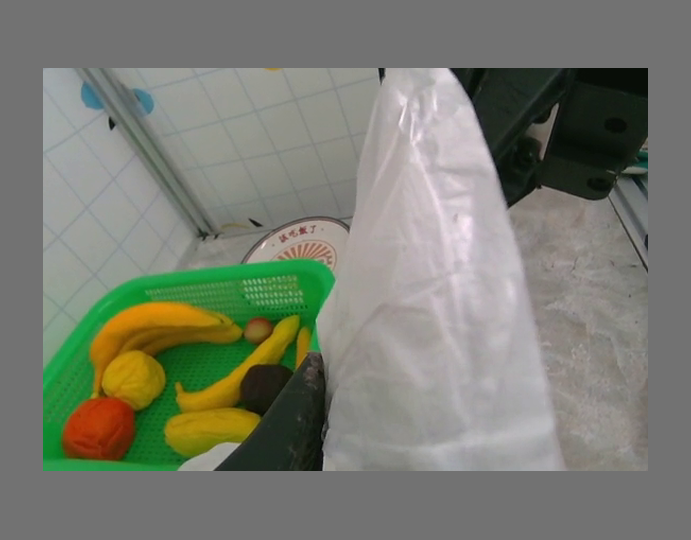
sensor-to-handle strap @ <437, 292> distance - 6 cm.
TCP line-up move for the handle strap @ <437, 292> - Right 1 cm, then up 3 cm.
